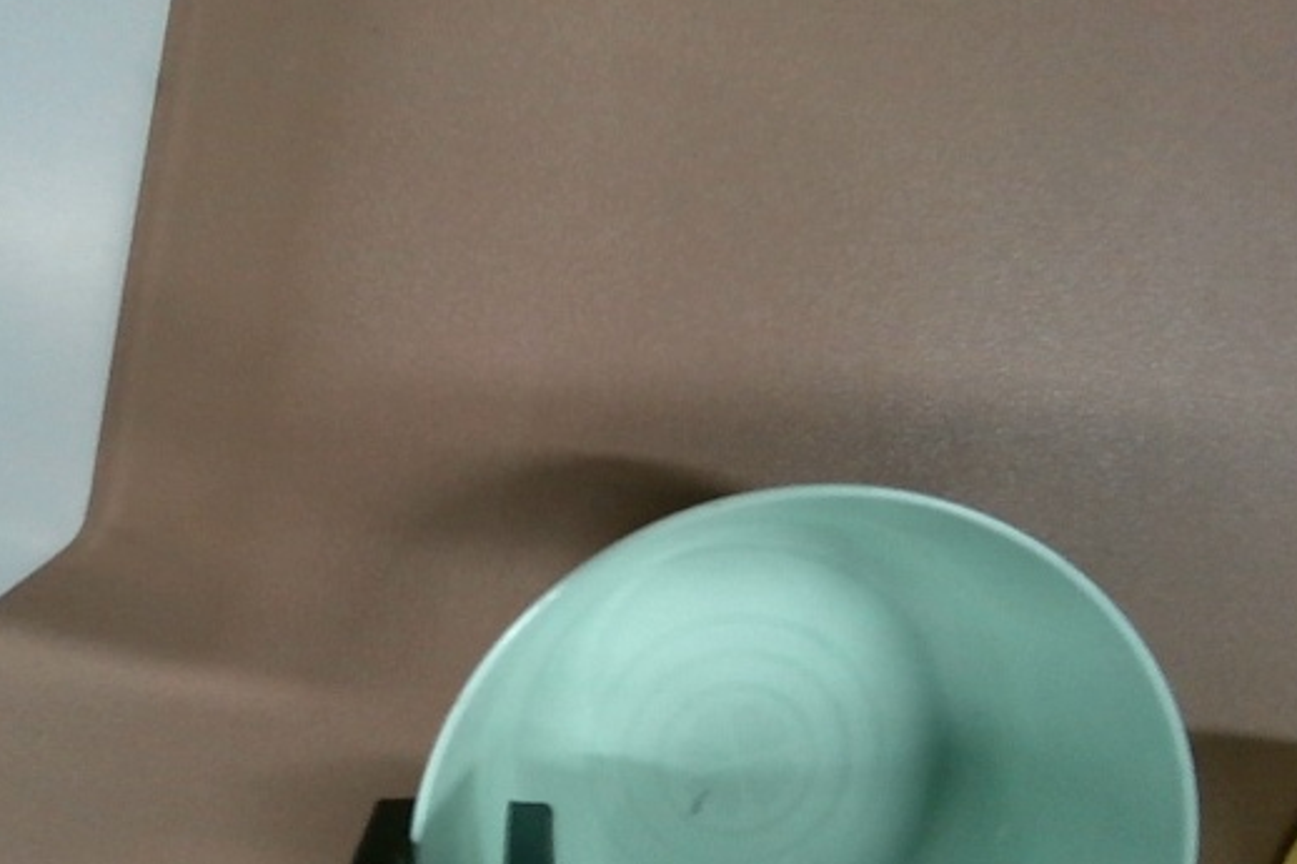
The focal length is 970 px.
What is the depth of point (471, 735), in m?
0.155
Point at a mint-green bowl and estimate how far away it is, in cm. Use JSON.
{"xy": [840, 722], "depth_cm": 18.0}
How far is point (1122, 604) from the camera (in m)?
0.185
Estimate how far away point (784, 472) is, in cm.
18.0
